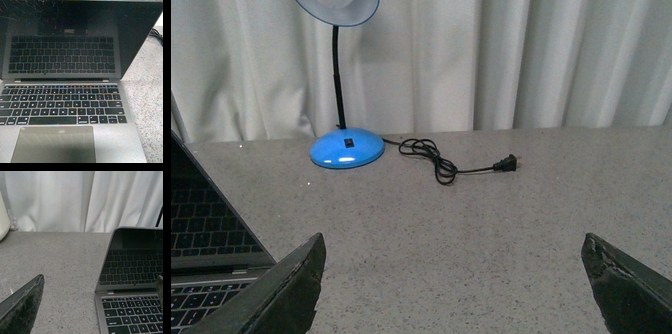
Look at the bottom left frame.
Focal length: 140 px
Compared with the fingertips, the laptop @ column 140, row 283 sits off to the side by 12.1 cm to the right.
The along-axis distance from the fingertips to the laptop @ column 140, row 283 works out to 16.8 cm.
